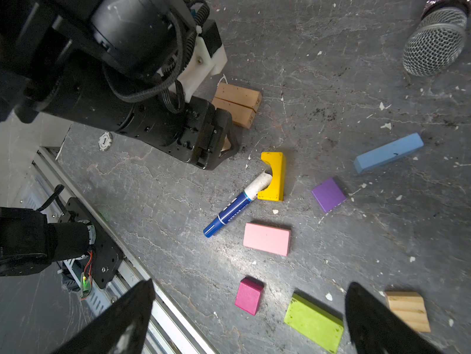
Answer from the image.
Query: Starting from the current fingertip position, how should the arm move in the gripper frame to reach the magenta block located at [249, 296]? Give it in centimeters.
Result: right 0.2, then down 15.2, then forward 10.0
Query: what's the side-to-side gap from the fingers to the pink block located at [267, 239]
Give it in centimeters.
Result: right 2.5
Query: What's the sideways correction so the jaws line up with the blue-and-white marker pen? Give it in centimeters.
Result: left 1.7
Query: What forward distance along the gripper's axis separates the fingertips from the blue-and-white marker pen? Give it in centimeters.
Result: 16.5
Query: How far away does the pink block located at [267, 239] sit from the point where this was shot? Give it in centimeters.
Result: 25.5
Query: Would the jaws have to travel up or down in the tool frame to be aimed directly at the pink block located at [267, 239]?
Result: down
